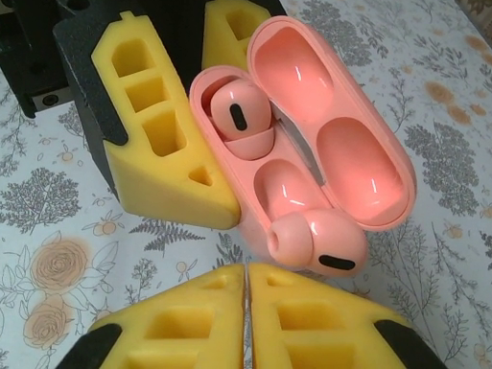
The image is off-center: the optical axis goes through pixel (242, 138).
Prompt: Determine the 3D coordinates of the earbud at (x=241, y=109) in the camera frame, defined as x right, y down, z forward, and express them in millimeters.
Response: (0, -7, 92)

